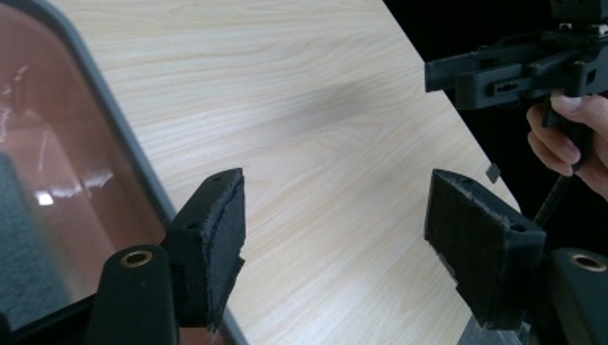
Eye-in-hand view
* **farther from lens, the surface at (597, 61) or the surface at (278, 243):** the surface at (278, 243)
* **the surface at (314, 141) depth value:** 35cm
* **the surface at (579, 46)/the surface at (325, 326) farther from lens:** the surface at (325, 326)
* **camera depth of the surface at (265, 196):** 29cm
